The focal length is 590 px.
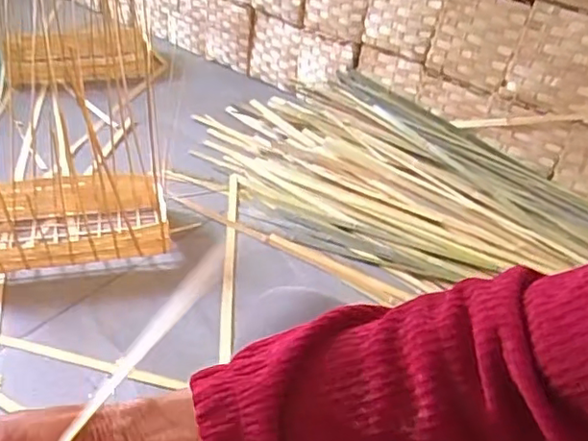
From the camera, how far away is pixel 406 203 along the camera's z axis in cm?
130.9

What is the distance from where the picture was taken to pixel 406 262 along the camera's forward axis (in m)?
1.191

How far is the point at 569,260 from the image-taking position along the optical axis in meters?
1.202

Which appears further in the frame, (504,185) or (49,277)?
(504,185)

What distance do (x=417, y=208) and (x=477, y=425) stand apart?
100.9 cm

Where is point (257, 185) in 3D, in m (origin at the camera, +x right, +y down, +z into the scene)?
(-0.083, -0.079, 1.354)

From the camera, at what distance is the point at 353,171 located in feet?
4.522

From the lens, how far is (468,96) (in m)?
1.404

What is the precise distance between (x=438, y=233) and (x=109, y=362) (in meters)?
0.694

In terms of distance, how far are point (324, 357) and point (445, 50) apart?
1.207 m

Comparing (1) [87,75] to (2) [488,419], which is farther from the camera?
(1) [87,75]

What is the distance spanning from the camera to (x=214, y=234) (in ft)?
3.971

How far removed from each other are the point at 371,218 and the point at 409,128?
11.83 inches

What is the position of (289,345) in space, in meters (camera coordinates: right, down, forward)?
(-0.003, 0.069, 0.327)

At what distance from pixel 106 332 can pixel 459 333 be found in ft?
2.618

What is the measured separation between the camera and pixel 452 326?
0.320 meters

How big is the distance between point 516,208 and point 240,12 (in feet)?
3.054

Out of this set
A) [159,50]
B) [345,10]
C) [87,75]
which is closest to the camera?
[345,10]

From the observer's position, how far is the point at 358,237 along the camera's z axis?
1.239 metres

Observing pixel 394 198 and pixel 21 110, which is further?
pixel 21 110

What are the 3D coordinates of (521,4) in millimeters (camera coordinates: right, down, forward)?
(467, -447, 1269)

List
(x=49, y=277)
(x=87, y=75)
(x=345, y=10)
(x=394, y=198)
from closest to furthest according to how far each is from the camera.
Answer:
(x=49, y=277), (x=394, y=198), (x=345, y=10), (x=87, y=75)

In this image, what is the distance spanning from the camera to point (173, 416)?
1.045 ft
